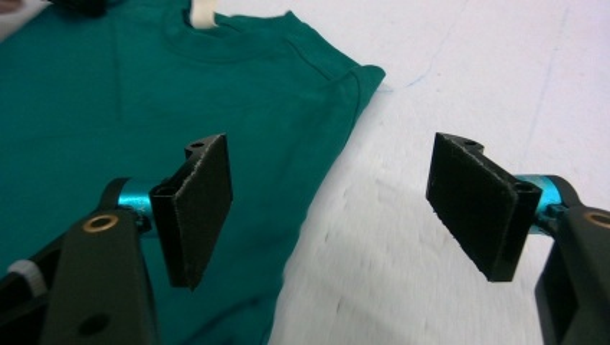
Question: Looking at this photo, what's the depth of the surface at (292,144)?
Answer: The surface at (292,144) lies at roughly 19 cm from the camera.

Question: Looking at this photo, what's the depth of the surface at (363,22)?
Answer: The surface at (363,22) lies at roughly 26 cm from the camera.

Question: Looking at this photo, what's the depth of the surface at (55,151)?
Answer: The surface at (55,151) lies at roughly 20 cm from the camera.

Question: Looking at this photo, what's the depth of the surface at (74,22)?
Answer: The surface at (74,22) lies at roughly 28 cm from the camera.

